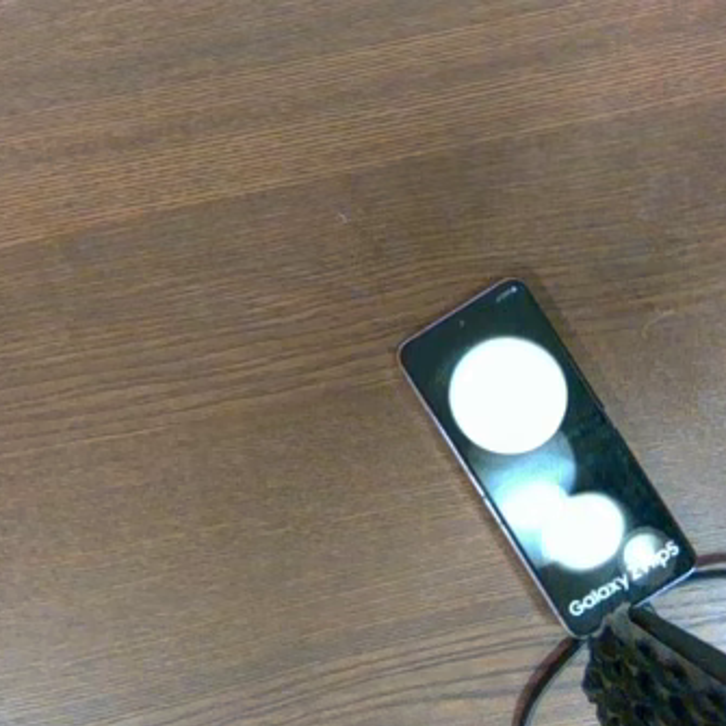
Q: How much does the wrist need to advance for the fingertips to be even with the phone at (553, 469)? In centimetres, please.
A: About 21.3 cm.
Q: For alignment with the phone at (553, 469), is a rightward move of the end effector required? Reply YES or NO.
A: YES
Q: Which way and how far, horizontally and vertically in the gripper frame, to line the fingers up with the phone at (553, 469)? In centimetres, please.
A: Right 12.9 cm and down 10.8 cm.
